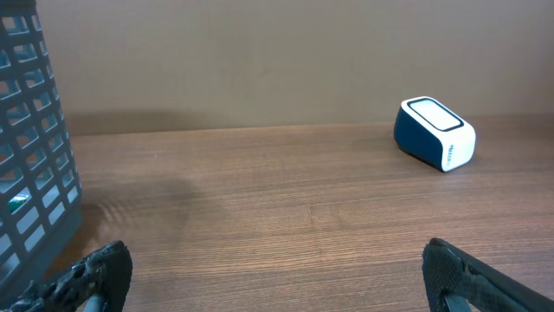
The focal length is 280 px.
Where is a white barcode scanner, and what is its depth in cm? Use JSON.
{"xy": [434, 133], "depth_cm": 45.0}
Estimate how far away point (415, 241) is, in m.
0.33
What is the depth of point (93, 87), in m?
0.57
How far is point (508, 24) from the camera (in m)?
0.57
